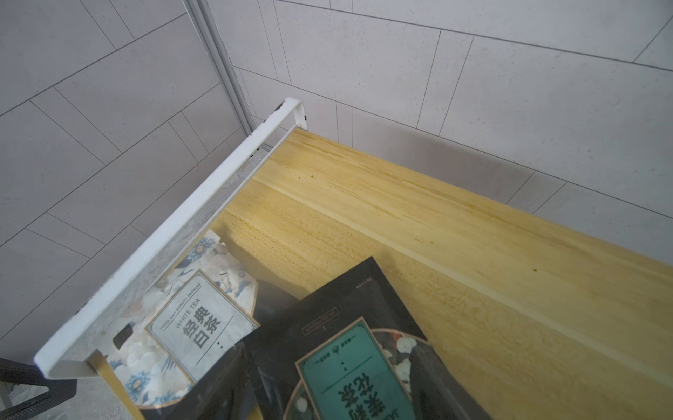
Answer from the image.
<question>Suppose a robot must pull the White Tea bag seen at <196, 326>, not push it, so it ends up further off-centre in the image. Which side of the White Tea bag seen at <196, 326> should the gripper hold, right or left?</question>
<answer>left</answer>
<question>Suppose the right side of the image were blacked out. Would the White Tea bag seen at <196, 326> be hidden?</question>
<answer>no</answer>
